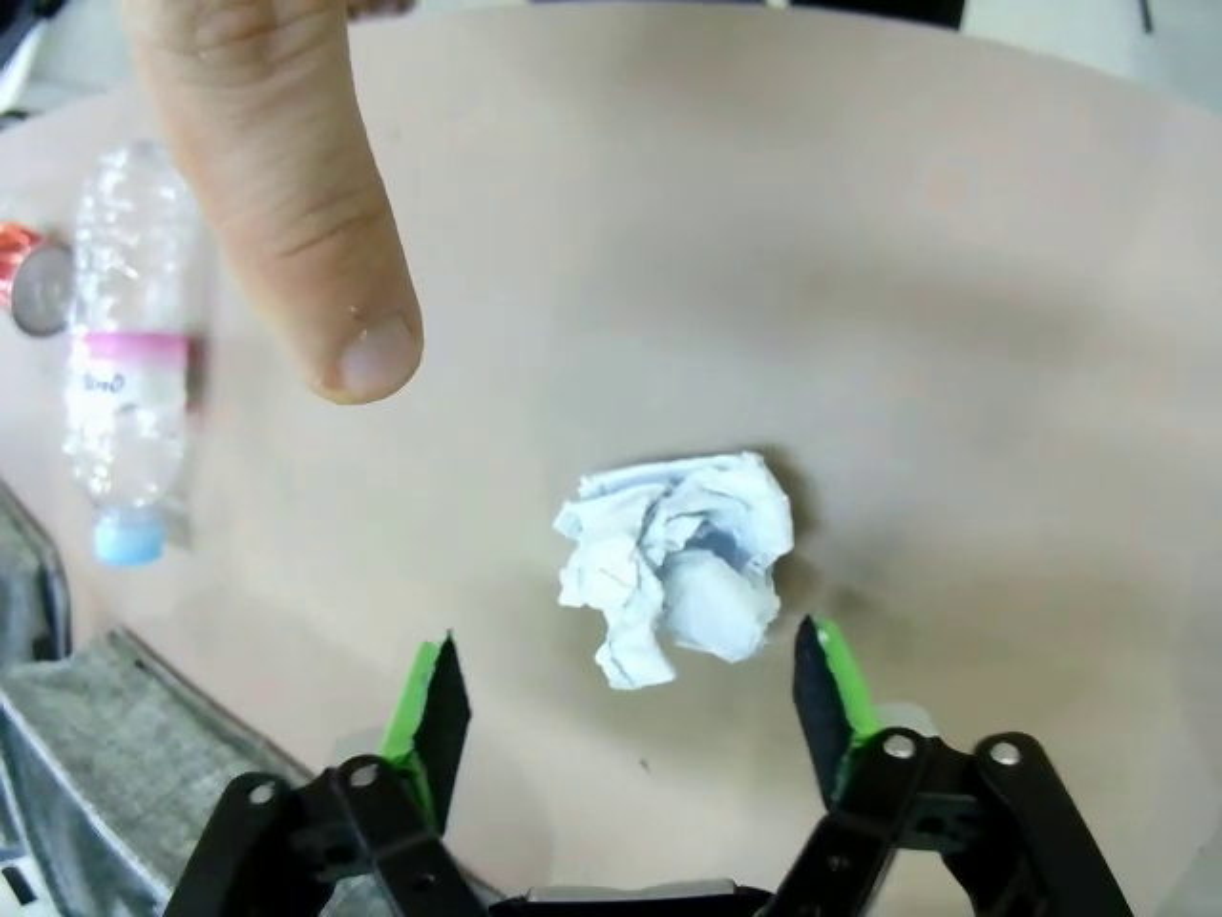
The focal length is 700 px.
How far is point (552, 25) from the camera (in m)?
0.17
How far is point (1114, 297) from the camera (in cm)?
12.5
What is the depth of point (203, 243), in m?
0.24
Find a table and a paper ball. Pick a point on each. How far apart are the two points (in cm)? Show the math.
Table: pixel (995, 287), depth ≈ 13.7 cm
Paper ball: pixel (673, 564), depth ≈ 14.9 cm
Offset across the image ≈ 9.5 cm
Depth offset = 14.9 - 13.7 = 1.2 cm
Total distance = √(offset across the image² + depth offset²) = √(9.5² + 1.2²) = 9.6 cm
